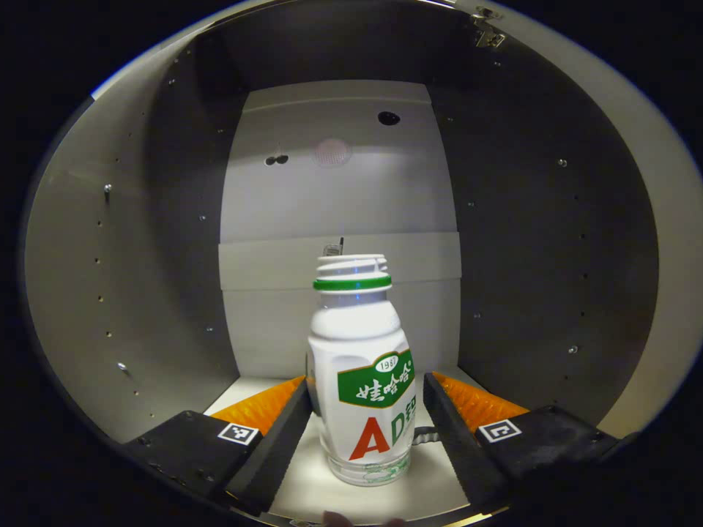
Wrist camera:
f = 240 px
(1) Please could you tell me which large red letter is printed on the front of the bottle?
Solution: The large red letter on the bottle is an A.
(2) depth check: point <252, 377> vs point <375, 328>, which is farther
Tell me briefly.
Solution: Point <252, 377>, I'd say.
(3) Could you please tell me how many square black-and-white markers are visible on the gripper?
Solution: There are two square black-and-white markers on the gripper.
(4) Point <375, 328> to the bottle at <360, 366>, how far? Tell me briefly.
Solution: Best guess: 2.0 centimeters.
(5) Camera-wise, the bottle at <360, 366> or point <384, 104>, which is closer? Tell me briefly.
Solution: the bottle at <360, 366>
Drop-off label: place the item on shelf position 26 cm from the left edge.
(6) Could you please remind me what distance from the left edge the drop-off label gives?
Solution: The drop-off label gives 26 cm from the left edge.
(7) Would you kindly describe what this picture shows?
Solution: A white plastic bottle with green and red printing stands between the dark and orange fingers of a gripper, inside a box-like space with pale and dark grey walls.
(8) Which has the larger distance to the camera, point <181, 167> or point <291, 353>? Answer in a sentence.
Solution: Point <291, 353> is further.
